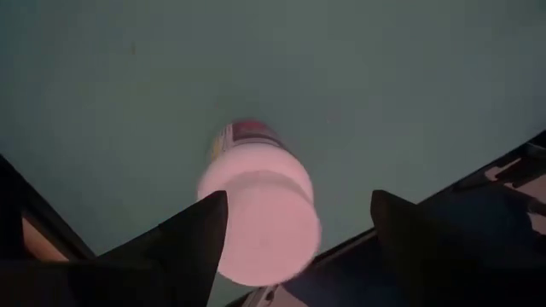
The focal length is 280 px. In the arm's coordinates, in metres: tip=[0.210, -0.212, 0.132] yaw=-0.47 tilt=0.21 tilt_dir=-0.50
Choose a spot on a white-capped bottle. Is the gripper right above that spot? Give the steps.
White-capped bottle: at (259, 217)
Going straight down, the gripper lands at: (290, 186)
Offset right in the picture ~ -0.016 m
Offset up in the picture ~ -0.011 m
Picture right, in the arm's axes = (cos(yaw), sin(yaw)) = (cos(-0.47), sin(-0.47)) = (0.892, -0.453)
Picture up, in the arm's axes = (-sin(yaw), cos(yaw)) = (0.453, 0.892)
Move = offset right * picture right + offset up * picture up = -0.016 * (0.892, -0.453) + (-0.011) * (0.453, 0.892) = (-0.019, -0.003) m
Target = tip + move = (0.210, -0.212) + (-0.019, -0.003) = (0.191, -0.215) m
Distance to move = sqrt((-0.019)**2 + (-0.003)**2) = 0.019 m
Lined up (within 0.02 m)? 0.019 < 0.02, so yes
